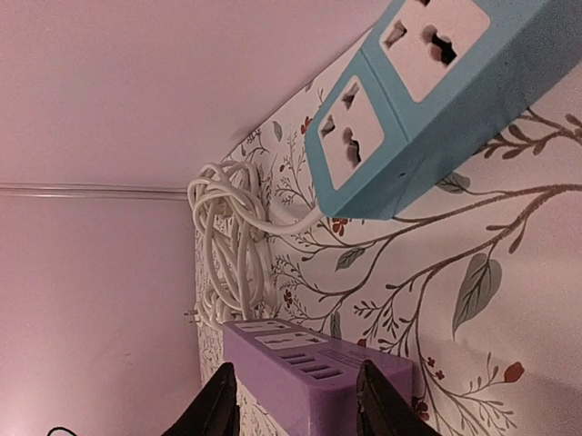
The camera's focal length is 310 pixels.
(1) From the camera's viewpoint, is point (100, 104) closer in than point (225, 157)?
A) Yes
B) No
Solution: A
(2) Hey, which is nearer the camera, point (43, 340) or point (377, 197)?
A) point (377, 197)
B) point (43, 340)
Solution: A
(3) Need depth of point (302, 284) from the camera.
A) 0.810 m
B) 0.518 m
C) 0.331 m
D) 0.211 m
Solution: D
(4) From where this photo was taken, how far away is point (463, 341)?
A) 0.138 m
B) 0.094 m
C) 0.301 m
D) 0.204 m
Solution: B
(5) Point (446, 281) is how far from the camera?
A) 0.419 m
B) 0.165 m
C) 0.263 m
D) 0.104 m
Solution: D
